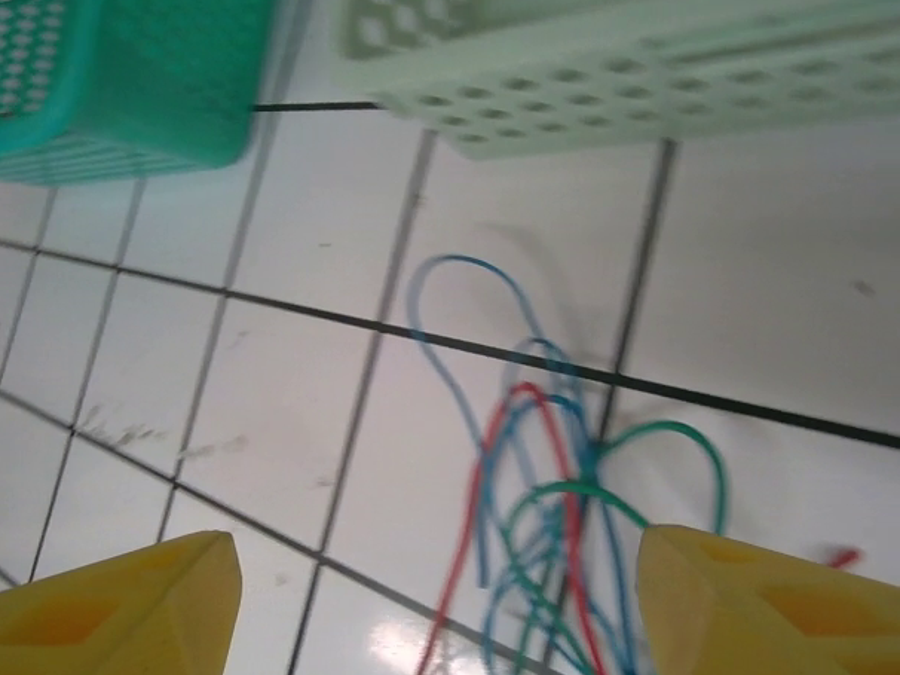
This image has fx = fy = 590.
In the pointing direction, the distance still to close between the jaws and the pale mint perforated plastic basket near (508, 66) is 0.090 m.
The camera's distance to the teal basket near (86, 81) comes out to 0.203 m.
Horizontally, the pale mint perforated plastic basket near (508, 66) is offset from the gripper to the right.
According to the wrist camera, the teal basket near (86, 81) sits relative to the claw's center line at 0.064 m up.
Relative to the jaws, the side-to-side position of the teal basket near (86, 81) is 0.120 m left.
